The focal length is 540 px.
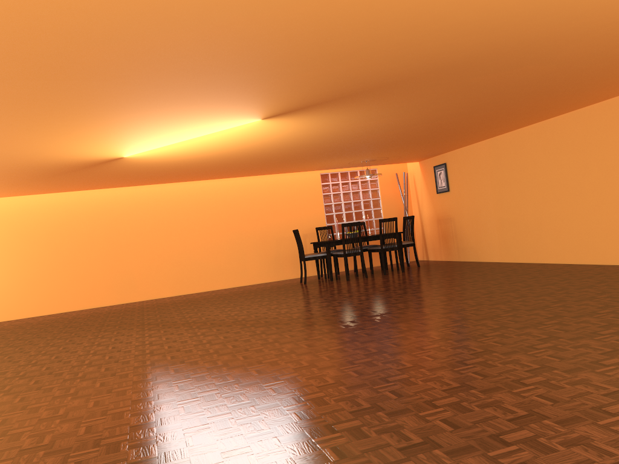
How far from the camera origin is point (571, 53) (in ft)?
11.9

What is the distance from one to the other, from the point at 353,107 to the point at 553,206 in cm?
329

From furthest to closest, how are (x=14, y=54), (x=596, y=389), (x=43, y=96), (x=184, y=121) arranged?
1. (x=184, y=121)
2. (x=43, y=96)
3. (x=14, y=54)
4. (x=596, y=389)

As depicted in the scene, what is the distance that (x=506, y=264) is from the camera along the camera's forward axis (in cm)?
700

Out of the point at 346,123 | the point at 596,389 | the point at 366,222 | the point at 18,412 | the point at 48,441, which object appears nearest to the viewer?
the point at 596,389

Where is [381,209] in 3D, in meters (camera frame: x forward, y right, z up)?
(9.49, 1.27, 0.39)

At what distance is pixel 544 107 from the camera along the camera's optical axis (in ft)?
18.1

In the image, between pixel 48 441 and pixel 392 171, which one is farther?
pixel 392 171

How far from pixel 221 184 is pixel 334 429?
23.0 feet

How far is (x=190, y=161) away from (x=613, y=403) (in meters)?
5.17

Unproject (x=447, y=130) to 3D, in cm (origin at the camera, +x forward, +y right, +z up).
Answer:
(620, 159, 118)

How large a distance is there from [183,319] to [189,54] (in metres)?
3.38

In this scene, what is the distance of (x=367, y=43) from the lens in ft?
9.57

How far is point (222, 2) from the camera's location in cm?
222

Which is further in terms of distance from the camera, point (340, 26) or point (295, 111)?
point (295, 111)

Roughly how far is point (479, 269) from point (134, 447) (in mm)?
5649

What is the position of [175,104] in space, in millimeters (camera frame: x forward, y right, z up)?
(3676, -918, 877)

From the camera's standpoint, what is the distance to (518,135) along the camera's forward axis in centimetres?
681

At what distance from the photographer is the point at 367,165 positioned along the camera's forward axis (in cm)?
879

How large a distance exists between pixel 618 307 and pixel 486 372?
5.33ft

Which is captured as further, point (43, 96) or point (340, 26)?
point (43, 96)

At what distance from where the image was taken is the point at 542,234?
6.61 metres

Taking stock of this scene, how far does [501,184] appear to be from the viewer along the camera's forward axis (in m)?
7.24
